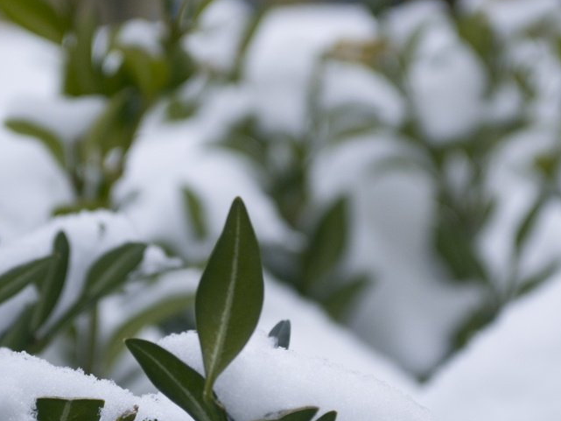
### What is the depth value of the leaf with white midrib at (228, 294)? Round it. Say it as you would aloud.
Twenty-two centimetres

